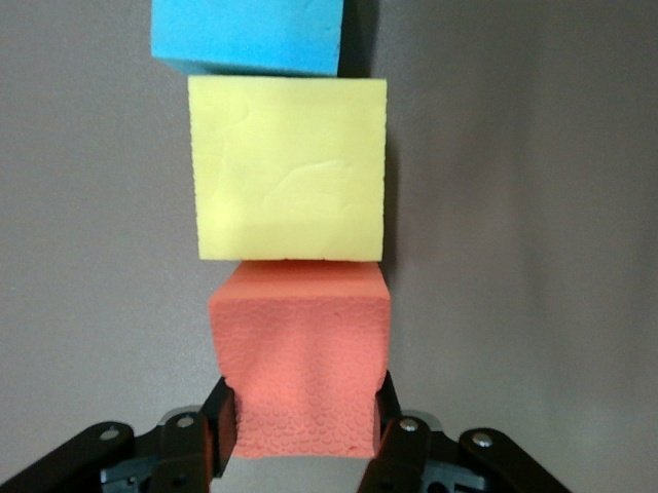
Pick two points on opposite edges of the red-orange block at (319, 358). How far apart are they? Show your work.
Physical size ≈ 5.6 cm
Edges: (217, 360), (387, 358)
Size in pixels = √((387 - 217)² + (360 - 358)²) = 170 px
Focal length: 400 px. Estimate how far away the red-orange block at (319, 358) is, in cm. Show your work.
Distance = focal length · physical size / size in pixels = 400 · 5.6 / 170 = 13.2 cm
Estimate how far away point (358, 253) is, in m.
0.136
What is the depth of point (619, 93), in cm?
19.1
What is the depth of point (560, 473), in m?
0.241
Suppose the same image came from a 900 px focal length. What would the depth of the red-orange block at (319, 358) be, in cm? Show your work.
Distance = focal length · physical size / size in pixels = 900 · 5.6 / 170 = 29.6 cm
